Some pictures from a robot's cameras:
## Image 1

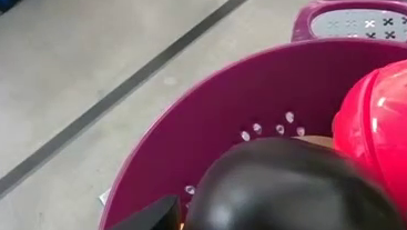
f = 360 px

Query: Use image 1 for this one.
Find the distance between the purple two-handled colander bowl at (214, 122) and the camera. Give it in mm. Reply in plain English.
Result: Along the camera's viewing axis, the purple two-handled colander bowl at (214, 122) is 152 millimetres out.
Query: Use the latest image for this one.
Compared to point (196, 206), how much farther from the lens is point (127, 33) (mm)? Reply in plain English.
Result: How much farther point (127, 33) is than point (196, 206) from the camera: 1883 millimetres.
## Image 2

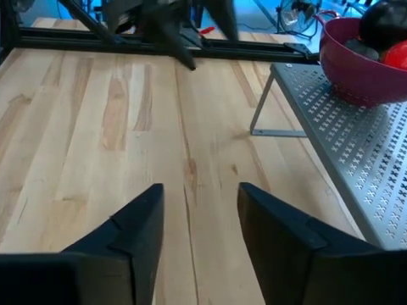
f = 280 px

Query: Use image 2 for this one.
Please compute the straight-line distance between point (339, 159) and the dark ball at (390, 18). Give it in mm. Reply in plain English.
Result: The distance from point (339, 159) to the dark ball at (390, 18) is 182 millimetres.
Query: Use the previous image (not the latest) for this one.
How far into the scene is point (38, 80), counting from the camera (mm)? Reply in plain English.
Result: Looking through the camera, point (38, 80) is about 1986 millimetres away.
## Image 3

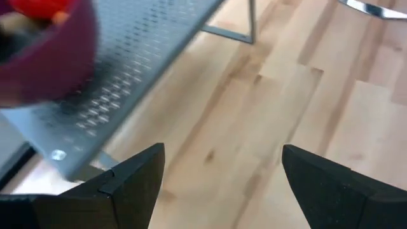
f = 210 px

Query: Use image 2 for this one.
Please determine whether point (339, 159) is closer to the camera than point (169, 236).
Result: yes
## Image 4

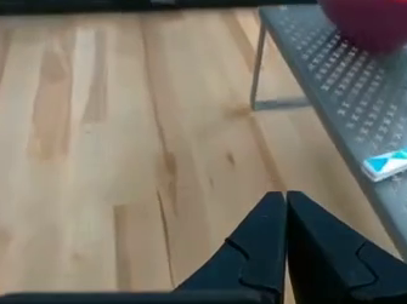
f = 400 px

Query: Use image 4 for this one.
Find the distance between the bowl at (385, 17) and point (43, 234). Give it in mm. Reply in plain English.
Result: In the real scene, the bowl at (385, 17) and point (43, 234) are separated by 358 millimetres, point to point.
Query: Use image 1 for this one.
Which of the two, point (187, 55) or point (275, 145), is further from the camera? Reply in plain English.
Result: For point (187, 55) versus point (275, 145), the deeper object is point (187, 55).
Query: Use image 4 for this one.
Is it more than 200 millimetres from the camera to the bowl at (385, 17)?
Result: yes
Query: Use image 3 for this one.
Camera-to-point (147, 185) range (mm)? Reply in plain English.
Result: From the lens, point (147, 185) is about 84 millimetres away.
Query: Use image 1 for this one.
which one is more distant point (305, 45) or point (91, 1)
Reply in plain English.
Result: Of point (305, 45) and point (91, 1), the one with the larger depth is point (91, 1).
